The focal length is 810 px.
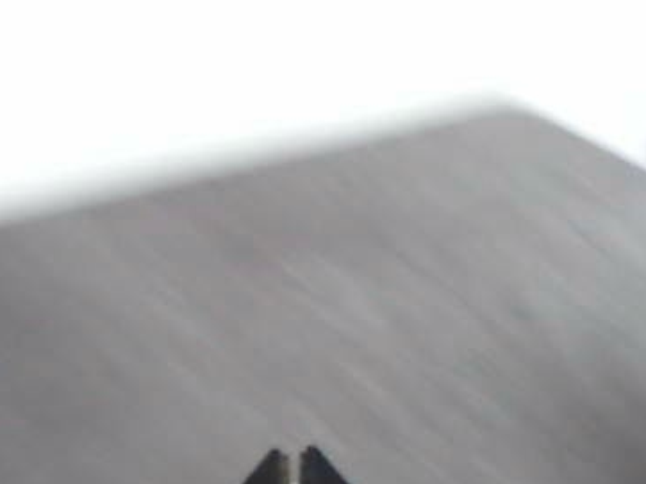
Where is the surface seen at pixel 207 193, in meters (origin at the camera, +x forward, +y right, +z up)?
(0.839, -0.119, 0.050)

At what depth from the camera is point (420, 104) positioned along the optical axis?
1048 millimetres

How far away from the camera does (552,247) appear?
871mm

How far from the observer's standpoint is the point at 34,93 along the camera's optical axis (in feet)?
2.297

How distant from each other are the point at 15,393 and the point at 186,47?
1.237ft

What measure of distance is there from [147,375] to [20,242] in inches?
8.05

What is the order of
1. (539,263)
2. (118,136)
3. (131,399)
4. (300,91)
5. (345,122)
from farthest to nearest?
(345,122) > (300,91) > (539,263) > (118,136) > (131,399)

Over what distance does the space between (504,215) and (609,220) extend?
0.427 feet

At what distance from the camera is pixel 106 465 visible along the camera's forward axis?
1.712 ft

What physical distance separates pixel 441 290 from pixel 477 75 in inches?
16.76

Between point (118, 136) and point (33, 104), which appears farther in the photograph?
point (118, 136)

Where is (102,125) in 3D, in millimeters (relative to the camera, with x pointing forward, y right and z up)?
(761, -207, 109)

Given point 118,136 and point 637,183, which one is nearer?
point 118,136

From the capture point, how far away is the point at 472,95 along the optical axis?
1099 millimetres

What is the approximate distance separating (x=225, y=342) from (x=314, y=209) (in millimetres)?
242

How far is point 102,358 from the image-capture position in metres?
0.608

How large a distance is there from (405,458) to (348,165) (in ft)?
1.490

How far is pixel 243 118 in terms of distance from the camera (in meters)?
0.874

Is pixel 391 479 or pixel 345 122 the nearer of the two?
pixel 391 479

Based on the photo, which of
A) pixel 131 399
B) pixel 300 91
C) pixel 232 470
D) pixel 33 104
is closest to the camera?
pixel 232 470

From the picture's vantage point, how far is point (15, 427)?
0.536 m

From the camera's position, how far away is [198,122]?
0.836 metres

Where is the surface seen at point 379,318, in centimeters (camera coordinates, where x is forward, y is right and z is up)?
(71.1, 4.9, -6.8)
